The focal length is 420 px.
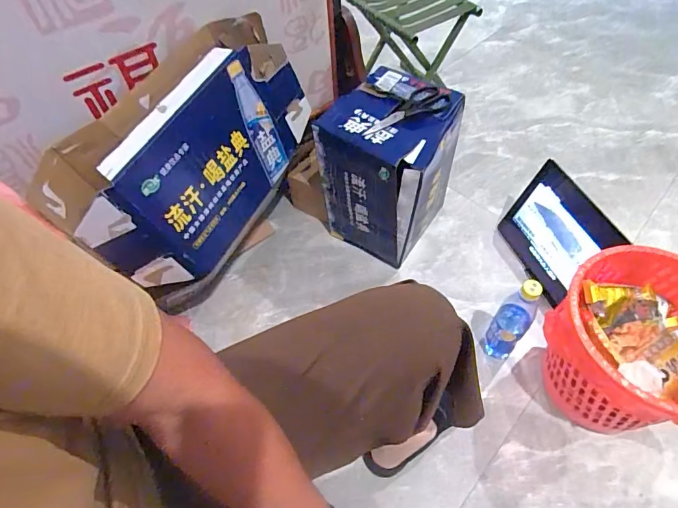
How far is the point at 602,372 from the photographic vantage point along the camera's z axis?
571 mm

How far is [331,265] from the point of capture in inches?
39.74

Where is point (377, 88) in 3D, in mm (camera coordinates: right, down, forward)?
(83, -347, 882)

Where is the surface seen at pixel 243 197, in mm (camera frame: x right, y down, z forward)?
(-182, -109, 842)

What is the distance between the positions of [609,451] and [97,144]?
1.007 metres

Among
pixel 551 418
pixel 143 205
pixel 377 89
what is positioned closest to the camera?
pixel 143 205

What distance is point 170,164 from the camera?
0.706m

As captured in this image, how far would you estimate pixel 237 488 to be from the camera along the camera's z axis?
13.25 inches

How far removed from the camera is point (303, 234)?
1077 mm

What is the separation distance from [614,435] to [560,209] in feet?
1.485

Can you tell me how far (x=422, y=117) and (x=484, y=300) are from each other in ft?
1.383

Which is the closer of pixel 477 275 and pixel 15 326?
pixel 15 326

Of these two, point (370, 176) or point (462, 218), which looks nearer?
point (370, 176)

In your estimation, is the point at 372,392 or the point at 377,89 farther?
the point at 377,89

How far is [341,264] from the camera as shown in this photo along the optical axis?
100.7cm

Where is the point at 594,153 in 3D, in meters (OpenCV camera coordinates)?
(0.775, -0.306, 1.219)

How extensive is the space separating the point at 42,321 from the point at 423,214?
0.811 m

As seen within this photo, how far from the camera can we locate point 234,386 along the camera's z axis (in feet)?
1.046

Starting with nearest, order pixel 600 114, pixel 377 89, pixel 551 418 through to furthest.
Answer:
pixel 551 418
pixel 377 89
pixel 600 114

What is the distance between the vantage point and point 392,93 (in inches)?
34.13

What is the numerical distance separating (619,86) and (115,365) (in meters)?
1.797

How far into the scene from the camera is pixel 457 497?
2.322 feet

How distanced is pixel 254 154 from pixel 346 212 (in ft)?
0.746
